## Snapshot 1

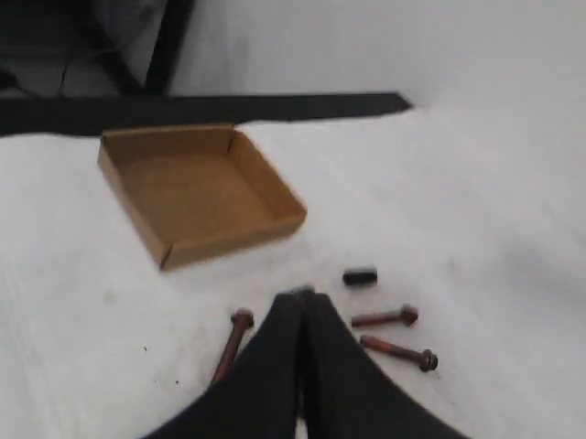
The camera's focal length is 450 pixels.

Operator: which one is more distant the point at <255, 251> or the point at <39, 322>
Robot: point at <255, 251>
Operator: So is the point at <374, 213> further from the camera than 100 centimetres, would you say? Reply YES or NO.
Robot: NO
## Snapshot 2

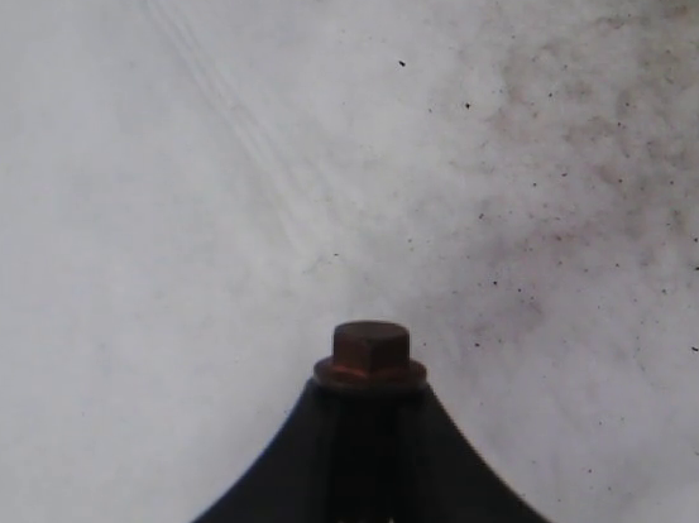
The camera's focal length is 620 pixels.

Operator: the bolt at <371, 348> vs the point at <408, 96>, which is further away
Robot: point at <408, 96>
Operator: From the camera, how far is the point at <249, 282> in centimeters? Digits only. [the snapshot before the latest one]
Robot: 42.2
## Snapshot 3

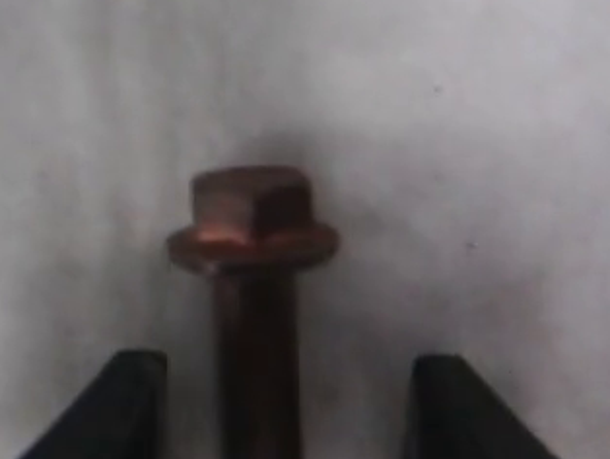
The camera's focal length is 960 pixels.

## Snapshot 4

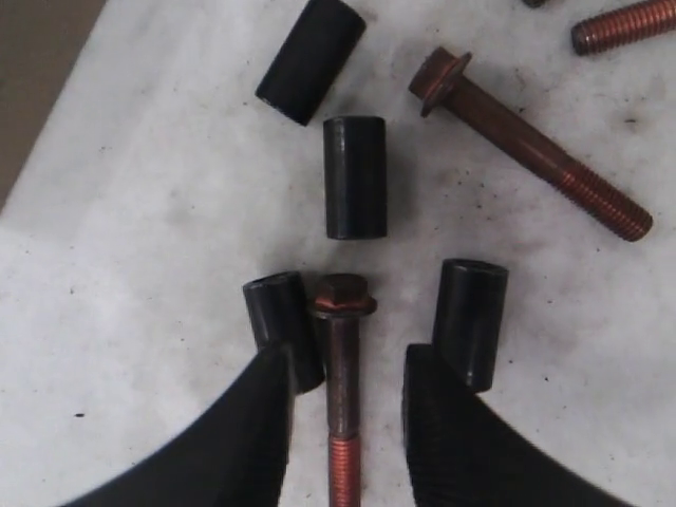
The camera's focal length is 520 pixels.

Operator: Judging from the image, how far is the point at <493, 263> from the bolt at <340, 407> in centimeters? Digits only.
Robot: 6.2
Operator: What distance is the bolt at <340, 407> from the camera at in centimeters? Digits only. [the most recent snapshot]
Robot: 15.6
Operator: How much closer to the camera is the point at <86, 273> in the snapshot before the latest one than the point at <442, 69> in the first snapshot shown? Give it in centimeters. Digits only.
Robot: 72.7
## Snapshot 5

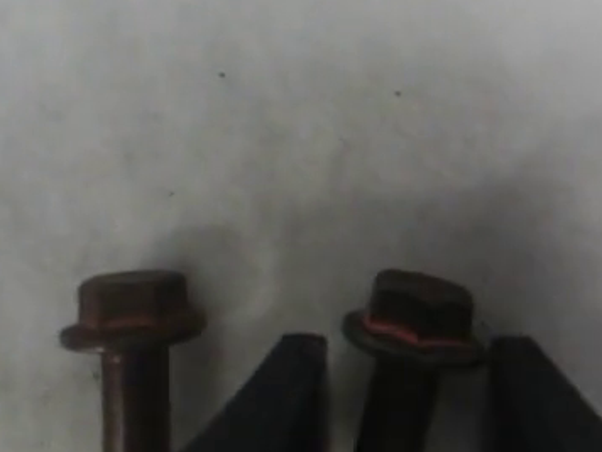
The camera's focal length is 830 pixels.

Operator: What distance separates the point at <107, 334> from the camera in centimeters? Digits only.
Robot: 12.2
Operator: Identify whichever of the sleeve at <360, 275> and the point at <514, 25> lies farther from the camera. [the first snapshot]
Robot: point at <514, 25>
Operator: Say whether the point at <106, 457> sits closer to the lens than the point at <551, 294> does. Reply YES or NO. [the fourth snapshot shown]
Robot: NO
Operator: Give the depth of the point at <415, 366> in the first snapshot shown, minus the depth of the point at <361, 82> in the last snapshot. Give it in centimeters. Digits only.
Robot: 30.1
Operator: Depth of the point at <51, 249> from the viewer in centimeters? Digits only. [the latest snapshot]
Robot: 14.3
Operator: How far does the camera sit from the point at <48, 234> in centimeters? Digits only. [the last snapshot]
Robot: 14.3
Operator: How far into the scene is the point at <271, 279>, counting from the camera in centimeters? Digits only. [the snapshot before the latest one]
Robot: 15.6
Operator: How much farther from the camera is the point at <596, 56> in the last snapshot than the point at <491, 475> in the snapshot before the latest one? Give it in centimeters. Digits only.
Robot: 4.9
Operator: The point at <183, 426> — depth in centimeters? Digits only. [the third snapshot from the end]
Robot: 13.0
